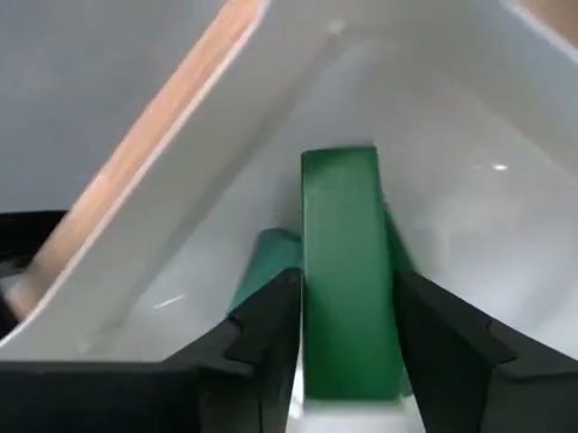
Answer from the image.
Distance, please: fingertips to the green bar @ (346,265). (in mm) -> ~10 millimeters
